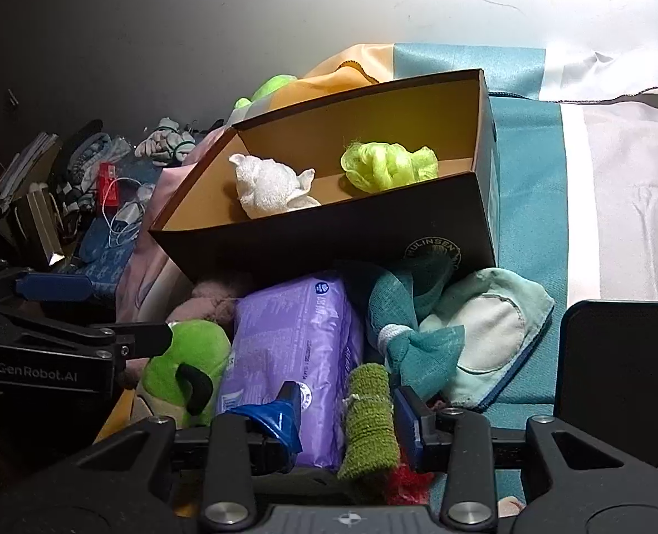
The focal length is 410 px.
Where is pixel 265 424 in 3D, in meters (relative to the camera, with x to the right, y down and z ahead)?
(-0.016, 0.039, 0.099)

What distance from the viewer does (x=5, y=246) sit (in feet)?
3.19

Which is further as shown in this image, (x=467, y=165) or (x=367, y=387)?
(x=467, y=165)

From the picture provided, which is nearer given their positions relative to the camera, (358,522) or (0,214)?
(358,522)

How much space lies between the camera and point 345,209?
11.39 inches

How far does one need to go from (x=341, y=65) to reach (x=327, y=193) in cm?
21.1

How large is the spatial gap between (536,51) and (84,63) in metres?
1.14

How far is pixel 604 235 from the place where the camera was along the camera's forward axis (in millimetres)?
302

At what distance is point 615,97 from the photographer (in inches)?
16.62

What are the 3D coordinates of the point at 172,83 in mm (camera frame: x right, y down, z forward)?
(-381, -448, 890)

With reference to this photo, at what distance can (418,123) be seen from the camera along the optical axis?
44.4cm

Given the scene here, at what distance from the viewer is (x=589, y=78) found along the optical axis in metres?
0.46

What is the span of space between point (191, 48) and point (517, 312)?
85.2 centimetres

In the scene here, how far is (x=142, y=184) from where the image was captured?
0.84 m

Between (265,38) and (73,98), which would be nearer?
(265,38)

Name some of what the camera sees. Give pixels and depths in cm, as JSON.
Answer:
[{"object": "rolled olive-green cloth", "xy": [368, 421], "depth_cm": 21.8}, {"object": "dark cardboard box", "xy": [340, 248], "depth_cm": 31.8}, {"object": "white knotted cloth", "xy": [271, 184], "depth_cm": 47.3}, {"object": "purple soft pack", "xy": [290, 349], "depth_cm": 27.0}, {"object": "striped bedspread", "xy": [630, 198], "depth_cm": 31.3}, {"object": "neon yellow-green cloth", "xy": [388, 165], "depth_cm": 41.1}]

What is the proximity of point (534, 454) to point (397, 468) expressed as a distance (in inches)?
5.84

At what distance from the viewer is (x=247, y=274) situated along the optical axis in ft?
1.21
